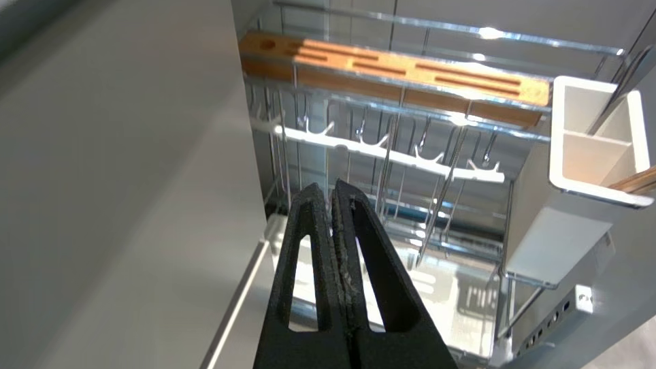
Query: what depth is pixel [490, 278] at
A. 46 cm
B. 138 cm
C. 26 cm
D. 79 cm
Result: D
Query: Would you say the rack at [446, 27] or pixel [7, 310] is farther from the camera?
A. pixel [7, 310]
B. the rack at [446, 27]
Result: B
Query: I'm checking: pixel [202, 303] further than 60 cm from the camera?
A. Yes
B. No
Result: B
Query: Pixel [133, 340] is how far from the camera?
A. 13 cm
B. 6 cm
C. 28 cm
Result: C
